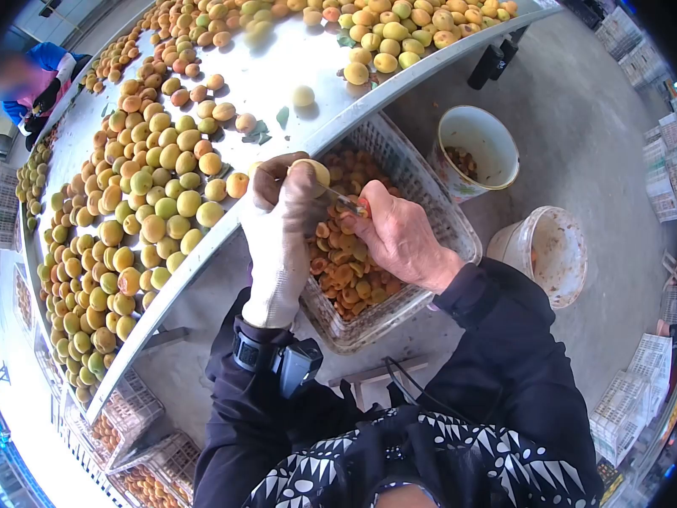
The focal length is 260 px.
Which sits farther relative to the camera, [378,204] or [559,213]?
[559,213]

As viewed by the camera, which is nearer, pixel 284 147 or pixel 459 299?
pixel 459 299

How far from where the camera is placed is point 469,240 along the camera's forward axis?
475 mm

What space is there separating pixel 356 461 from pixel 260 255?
210mm

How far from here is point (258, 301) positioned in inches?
9.13

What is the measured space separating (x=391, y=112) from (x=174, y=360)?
1120mm

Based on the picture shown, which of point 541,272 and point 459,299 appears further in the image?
point 541,272

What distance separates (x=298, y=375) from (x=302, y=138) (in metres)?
0.320

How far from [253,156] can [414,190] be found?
368mm

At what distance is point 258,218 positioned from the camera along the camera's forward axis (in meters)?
0.220

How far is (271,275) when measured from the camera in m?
0.223

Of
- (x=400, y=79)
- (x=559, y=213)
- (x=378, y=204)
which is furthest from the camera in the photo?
(x=559, y=213)

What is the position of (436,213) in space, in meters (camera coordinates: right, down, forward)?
(0.216, -0.091, 0.544)

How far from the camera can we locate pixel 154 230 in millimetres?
315

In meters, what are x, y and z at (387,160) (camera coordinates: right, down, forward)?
(0.122, -0.229, 0.603)

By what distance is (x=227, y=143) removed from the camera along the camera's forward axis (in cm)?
37.5

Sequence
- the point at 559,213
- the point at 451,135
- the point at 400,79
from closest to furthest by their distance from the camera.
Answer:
1. the point at 400,79
2. the point at 559,213
3. the point at 451,135

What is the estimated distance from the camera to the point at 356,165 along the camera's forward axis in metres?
0.665

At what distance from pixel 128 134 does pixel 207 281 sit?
502 millimetres

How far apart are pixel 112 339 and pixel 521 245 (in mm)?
906

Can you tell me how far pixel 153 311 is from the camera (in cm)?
30.3

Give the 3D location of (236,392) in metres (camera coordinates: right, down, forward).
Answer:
(-0.107, 0.145, 0.232)

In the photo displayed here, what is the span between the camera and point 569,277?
520 mm
